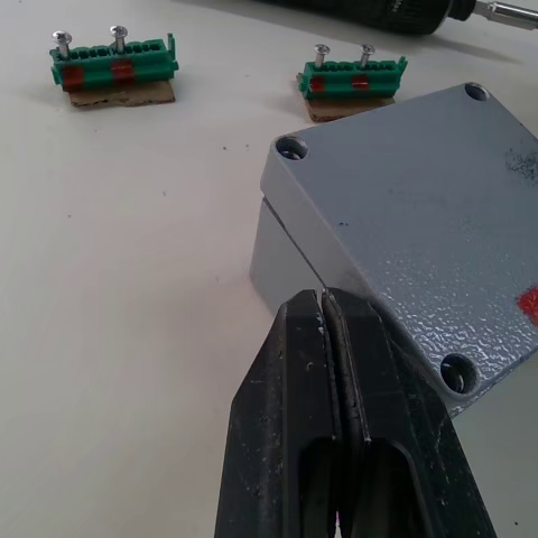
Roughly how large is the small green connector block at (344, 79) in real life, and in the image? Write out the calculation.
Real size ≈ 4.7 cm
Edges: (299, 81), (400, 77)
Apparent size = √((400 − 299)² + (81 − 77)²) = 101 px
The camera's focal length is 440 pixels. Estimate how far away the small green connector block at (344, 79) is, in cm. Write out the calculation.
Depth = focal length × real size ÷ apparent size = 440 × 4.7 ÷ 101 = 20.5 cm
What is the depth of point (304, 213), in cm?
10.3
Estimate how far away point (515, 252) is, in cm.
10.3
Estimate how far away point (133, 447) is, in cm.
11.9
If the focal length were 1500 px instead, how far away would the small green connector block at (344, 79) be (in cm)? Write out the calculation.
Depth = focal length × real size ÷ apparent size = 1500 × 4.7 ÷ 101 = 69.8 cm
